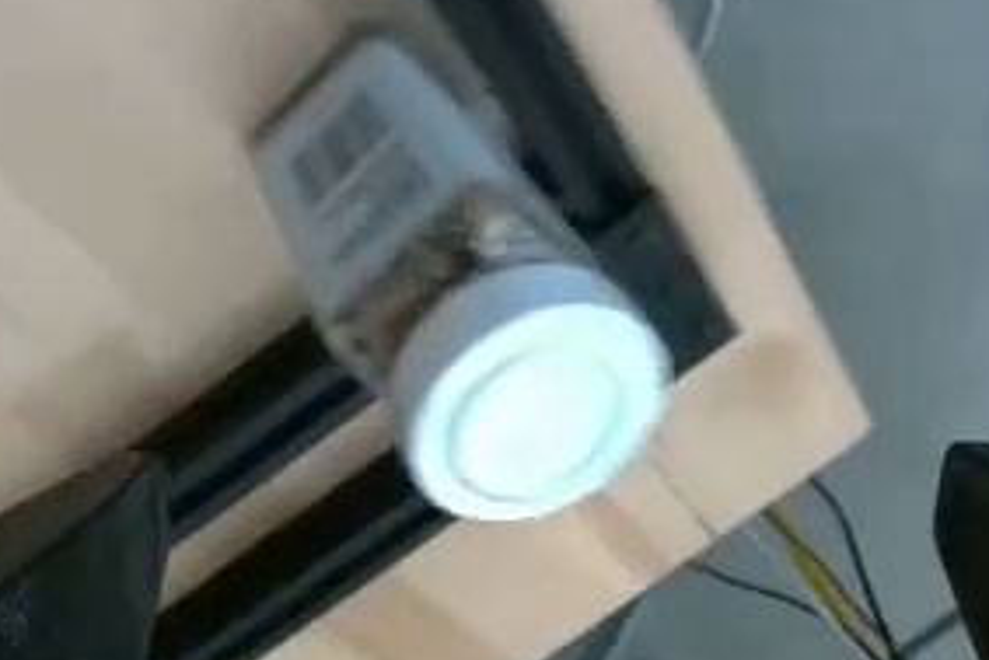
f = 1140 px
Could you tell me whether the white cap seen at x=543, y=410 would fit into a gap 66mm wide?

Yes.

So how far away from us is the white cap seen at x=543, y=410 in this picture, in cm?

~18.6cm.

